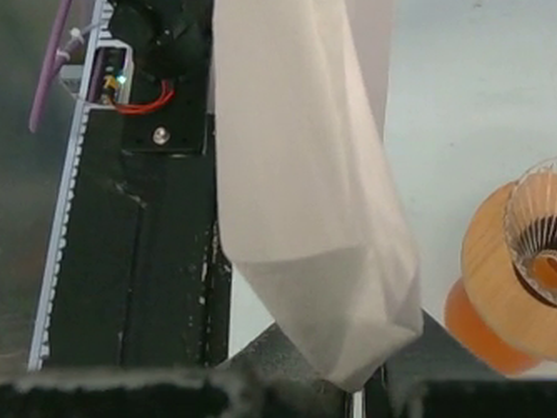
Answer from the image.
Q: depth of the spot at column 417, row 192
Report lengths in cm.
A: 56.6
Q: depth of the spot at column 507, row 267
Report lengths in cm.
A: 38.7
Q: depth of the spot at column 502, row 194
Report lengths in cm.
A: 40.6
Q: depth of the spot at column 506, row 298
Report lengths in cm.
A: 37.9
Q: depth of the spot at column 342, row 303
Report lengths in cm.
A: 9.6
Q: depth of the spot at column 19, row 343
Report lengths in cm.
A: 53.4
